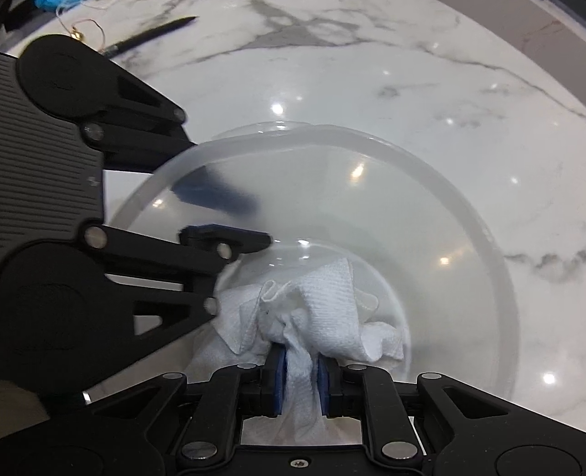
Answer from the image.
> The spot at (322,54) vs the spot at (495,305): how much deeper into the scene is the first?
9.0 cm
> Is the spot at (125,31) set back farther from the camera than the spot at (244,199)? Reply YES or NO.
YES
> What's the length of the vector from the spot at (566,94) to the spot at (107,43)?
49.9 cm
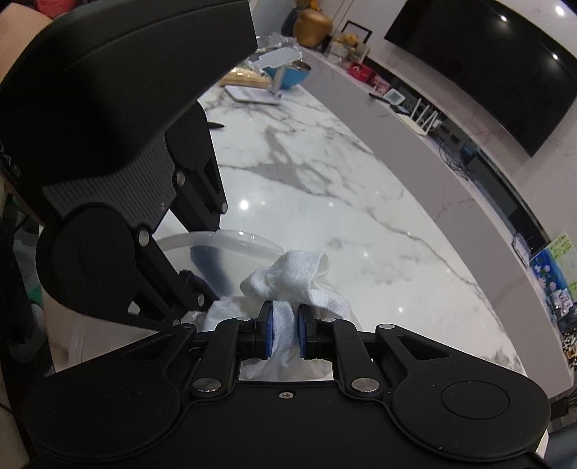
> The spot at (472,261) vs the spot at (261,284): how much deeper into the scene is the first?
86.2 cm
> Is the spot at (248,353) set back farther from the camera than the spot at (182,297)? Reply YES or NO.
NO
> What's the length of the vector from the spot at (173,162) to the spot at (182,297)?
6.2 cm
